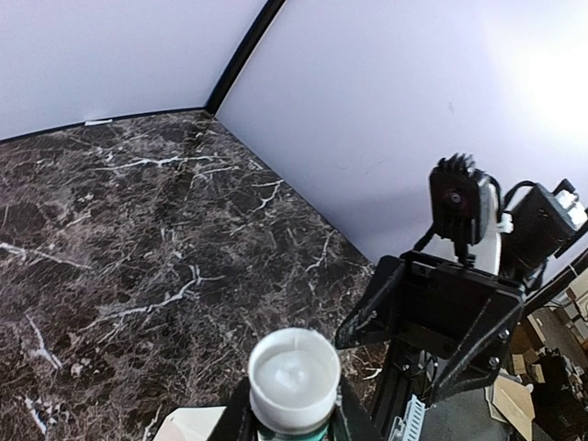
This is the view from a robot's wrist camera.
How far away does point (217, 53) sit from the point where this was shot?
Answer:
roughly 27.9 in
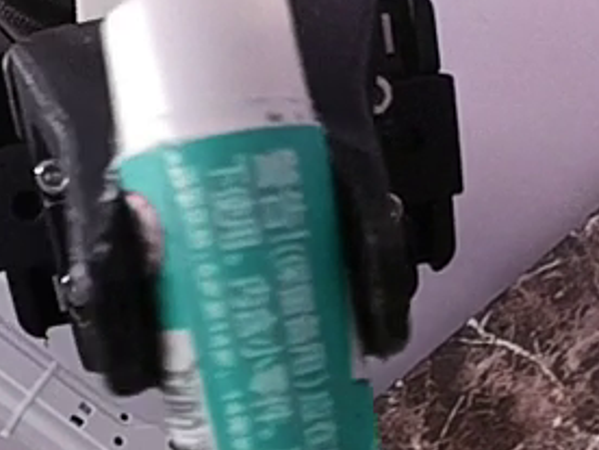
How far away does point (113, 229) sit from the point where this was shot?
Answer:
roughly 2.9 in
